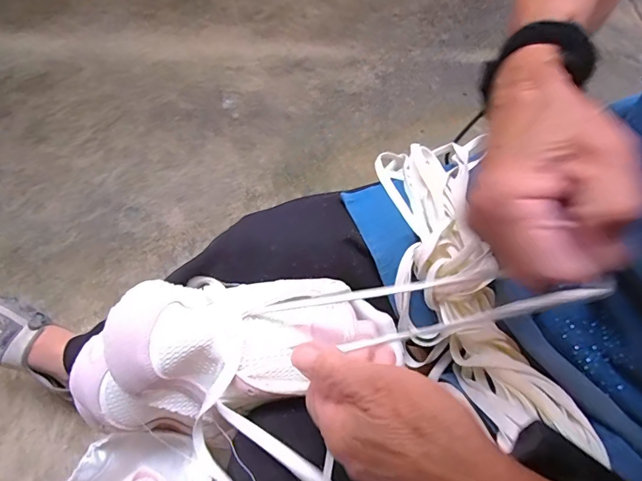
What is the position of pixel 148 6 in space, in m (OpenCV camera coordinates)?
(-0.510, -0.689, 1.202)

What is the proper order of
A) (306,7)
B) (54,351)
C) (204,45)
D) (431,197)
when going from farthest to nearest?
(306,7) → (204,45) → (54,351) → (431,197)

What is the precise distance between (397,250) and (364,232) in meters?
0.03

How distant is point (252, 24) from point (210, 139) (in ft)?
1.50

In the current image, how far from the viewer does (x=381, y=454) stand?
0.19 metres

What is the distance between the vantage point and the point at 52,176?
0.86m

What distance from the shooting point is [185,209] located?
820mm

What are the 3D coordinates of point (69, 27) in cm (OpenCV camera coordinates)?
(-71.6, -60.7, 114.5)

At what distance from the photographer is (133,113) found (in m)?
0.96

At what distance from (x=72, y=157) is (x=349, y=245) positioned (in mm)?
798

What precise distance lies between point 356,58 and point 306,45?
13.5cm

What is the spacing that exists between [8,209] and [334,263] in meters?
0.80

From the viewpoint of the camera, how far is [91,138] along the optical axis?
919 mm

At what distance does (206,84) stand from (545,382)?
3.203 feet

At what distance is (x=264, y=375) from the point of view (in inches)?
11.21

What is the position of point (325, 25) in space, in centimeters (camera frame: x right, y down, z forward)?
(1.2, -60.3, 117.6)

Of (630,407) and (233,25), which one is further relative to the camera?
(233,25)

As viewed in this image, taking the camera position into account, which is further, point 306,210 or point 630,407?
point 306,210

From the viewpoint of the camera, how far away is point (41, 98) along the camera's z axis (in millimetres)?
987

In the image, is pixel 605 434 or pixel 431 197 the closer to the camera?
pixel 605 434

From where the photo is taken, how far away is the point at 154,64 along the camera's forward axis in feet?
3.45

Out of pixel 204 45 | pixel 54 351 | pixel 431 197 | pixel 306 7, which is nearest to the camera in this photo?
pixel 431 197

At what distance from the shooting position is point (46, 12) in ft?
3.94
